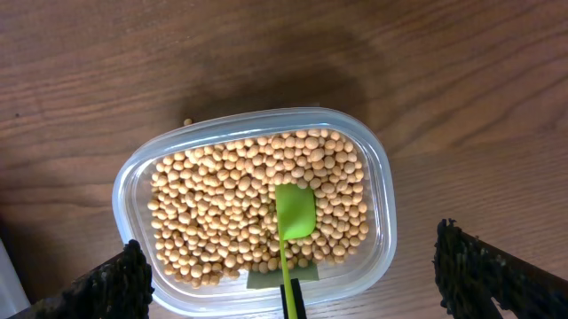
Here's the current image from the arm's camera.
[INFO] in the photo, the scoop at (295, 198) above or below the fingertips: above
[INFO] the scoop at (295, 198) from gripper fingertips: 8.5 centimeters
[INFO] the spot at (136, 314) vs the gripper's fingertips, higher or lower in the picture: lower
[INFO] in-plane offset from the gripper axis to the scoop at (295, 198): right by 0.8 centimeters, then down by 2.6 centimeters
